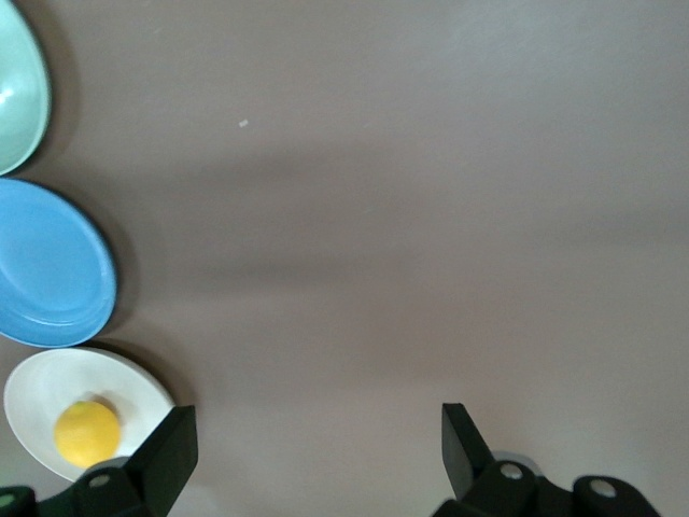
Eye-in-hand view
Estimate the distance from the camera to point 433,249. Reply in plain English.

430 millimetres or so.

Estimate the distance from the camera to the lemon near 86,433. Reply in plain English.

478 millimetres or so.

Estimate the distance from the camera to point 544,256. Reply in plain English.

422 millimetres or so.

